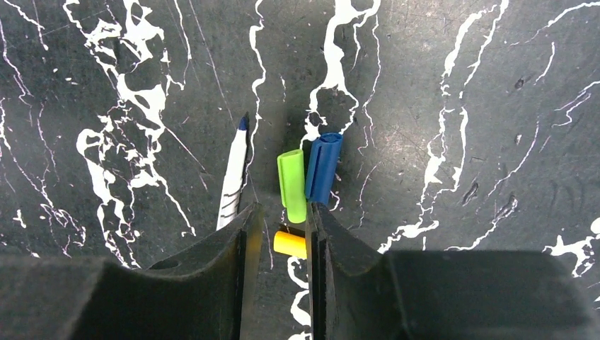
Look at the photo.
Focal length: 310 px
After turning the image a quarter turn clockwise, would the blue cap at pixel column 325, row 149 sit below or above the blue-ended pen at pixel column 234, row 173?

below

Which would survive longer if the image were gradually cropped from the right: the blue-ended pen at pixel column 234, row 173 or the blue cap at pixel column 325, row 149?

the blue-ended pen

